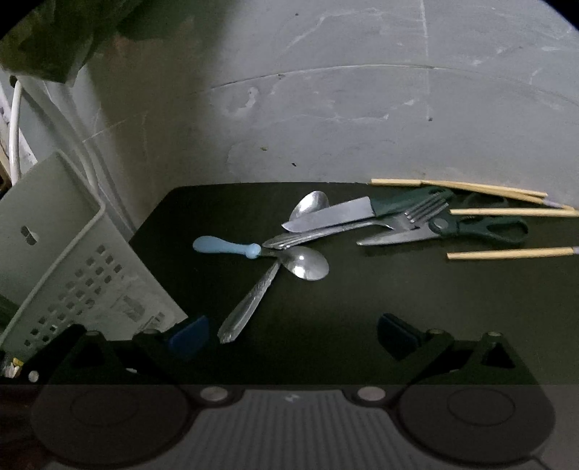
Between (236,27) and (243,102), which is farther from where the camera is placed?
(243,102)

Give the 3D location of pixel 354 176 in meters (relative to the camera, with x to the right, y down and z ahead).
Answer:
(0.075, -0.087, 0.309)

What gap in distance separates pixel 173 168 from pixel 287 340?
325 millimetres

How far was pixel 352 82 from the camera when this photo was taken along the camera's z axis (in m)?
0.222

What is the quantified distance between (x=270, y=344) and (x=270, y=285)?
5.5 cm

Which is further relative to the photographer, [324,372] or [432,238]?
[432,238]

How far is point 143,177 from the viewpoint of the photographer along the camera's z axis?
41.9cm

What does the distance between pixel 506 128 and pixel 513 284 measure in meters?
0.160

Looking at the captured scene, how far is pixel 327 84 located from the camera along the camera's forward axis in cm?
23.1

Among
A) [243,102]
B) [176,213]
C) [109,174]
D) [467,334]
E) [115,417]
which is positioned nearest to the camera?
[115,417]

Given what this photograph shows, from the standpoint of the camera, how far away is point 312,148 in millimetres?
297

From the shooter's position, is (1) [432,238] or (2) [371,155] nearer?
(1) [432,238]

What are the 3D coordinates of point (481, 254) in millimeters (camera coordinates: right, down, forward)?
(174, 5, 202)

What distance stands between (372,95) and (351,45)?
57 mm

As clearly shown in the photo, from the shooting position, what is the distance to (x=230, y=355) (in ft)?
0.659

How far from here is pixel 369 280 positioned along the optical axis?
22.0cm

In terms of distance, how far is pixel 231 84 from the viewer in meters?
0.255

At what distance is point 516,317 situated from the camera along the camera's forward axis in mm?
158

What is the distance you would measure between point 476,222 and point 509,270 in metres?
0.063

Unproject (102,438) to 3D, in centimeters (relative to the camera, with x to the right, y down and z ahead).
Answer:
(-3.2, 3.2, 2.8)

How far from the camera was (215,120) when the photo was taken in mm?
299

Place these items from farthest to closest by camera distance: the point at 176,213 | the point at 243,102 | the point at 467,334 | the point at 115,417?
the point at 176,213 > the point at 243,102 > the point at 467,334 > the point at 115,417

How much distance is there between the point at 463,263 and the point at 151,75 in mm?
417
